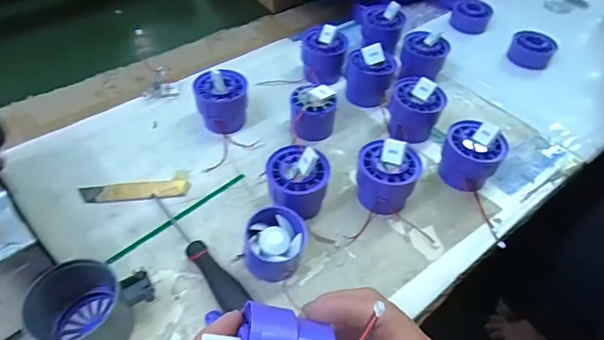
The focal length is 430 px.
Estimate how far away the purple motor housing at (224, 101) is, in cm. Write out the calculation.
Edges: (221, 69), (221, 134)
Real size: about 7.0 cm
Size in the image = 134 - 69 = 65 px
Depth = focal length * real size / size in the image = 430 * 7.0 / 65 = 46.3 cm
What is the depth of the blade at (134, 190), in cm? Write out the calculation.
Edges: (80, 195), (190, 186)
Real size: about 10.4 cm
Size in the image = sqrt((190 - 80)^2 + (195 - 186)^2) = 110 px
Depth = focal length * real size / size in the image = 430 * 10.4 / 110 = 40.7 cm
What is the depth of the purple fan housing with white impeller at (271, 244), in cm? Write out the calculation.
Edges: (275, 205), (275, 282)
Real size: about 6.3 cm
Size in the image = 282 - 205 = 77 px
Depth = focal length * real size / size in the image = 430 * 6.3 / 77 = 35.2 cm
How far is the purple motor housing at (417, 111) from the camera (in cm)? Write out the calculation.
Edges: (415, 76), (415, 143)
Real size: about 7.1 cm
Size in the image = 143 - 76 = 67 px
Depth = focal length * real size / size in the image = 430 * 7.1 / 67 = 45.6 cm
